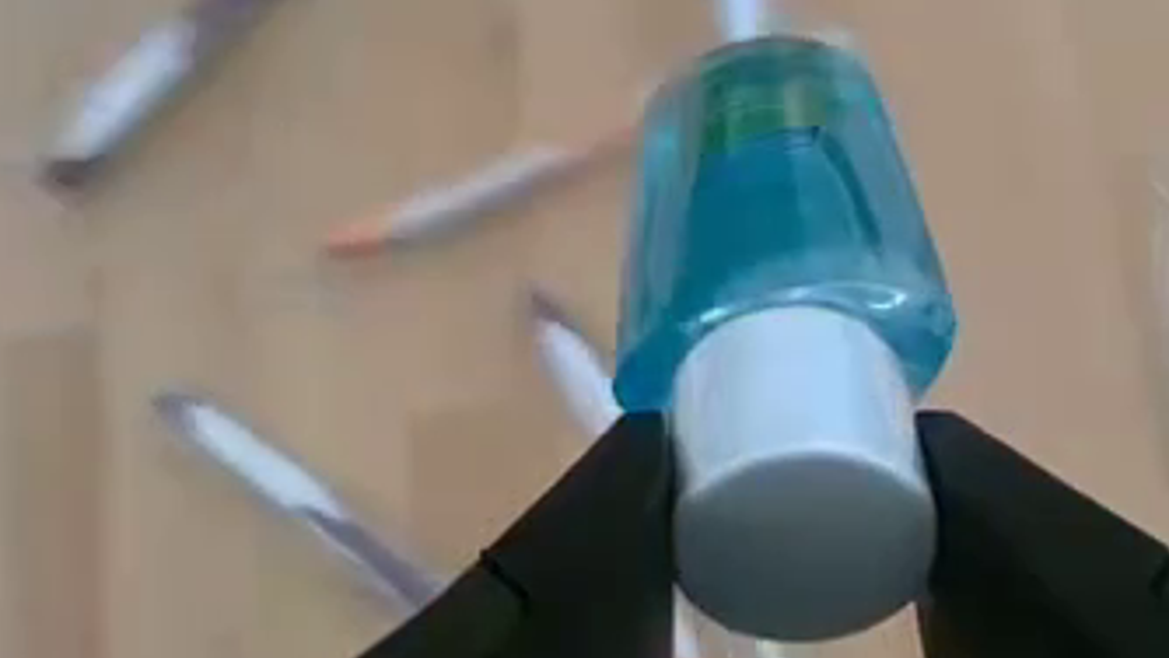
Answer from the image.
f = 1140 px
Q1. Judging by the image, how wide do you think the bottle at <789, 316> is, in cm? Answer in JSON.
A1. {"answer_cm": 3.3}

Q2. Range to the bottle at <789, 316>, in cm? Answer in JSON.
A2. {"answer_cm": 10.6}

